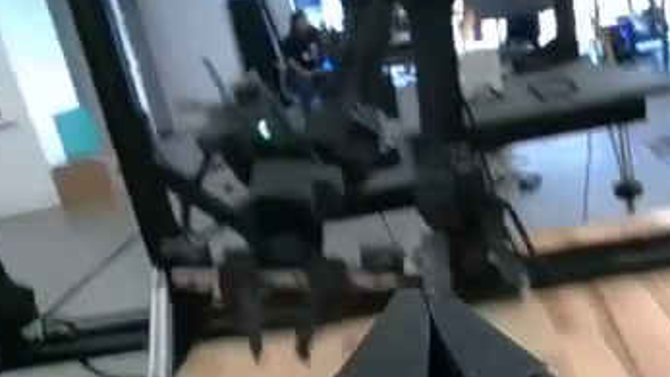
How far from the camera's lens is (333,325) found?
758 mm

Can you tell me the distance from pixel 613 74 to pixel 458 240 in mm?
639

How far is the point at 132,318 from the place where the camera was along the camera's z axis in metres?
0.850

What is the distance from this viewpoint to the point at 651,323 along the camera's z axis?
2.005ft

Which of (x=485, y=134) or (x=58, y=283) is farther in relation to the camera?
(x=58, y=283)

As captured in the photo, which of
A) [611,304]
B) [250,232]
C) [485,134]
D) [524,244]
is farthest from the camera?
[485,134]

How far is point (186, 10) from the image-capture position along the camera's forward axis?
5.595m

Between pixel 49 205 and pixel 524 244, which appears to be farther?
pixel 49 205

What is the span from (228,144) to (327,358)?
0.300 meters

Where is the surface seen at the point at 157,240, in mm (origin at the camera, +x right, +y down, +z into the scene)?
(-208, 62, 748)

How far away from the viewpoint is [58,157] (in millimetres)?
5153

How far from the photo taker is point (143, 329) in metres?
0.818

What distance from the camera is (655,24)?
4.810 m

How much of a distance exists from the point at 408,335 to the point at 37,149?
545.4cm

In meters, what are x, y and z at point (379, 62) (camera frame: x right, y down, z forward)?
(0.044, -0.121, 0.608)

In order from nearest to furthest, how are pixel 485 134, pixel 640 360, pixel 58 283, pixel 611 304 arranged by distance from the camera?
pixel 640 360, pixel 611 304, pixel 485 134, pixel 58 283

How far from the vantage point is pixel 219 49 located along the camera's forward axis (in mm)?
5698

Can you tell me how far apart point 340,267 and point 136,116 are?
355 millimetres

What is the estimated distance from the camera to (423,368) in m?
0.074

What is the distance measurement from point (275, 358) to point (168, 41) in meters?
5.324

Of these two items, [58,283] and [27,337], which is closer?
[27,337]

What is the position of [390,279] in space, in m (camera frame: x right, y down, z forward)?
(0.072, 0.115, 0.785)

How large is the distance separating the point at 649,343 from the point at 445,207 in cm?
25.0
